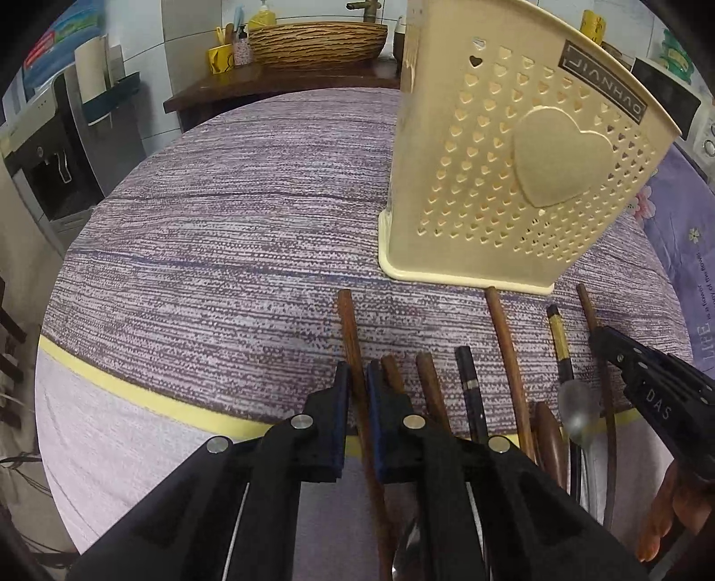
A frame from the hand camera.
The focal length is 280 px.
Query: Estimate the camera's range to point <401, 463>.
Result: Approx. 6.4 centimetres.
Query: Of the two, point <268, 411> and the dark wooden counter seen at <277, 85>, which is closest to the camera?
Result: Point <268, 411>.
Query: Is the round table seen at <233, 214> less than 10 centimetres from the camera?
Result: No.
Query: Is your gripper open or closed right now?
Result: Your gripper is nearly closed, with its two black fingers close together around a brown stick.
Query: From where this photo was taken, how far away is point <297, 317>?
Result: Approx. 14.4 centimetres.
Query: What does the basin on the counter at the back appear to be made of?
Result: Woven wicker, by its look
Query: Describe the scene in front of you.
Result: You are looking at a round table covered with a streaky purple-grey cloth that has a yellow stripe and a paler border. A cream perforated holder with a heart on it stands on the table, with chopsticks and spoons lying in front of it. Behind the table are a dark wooden counter, tiled walls and some household items.
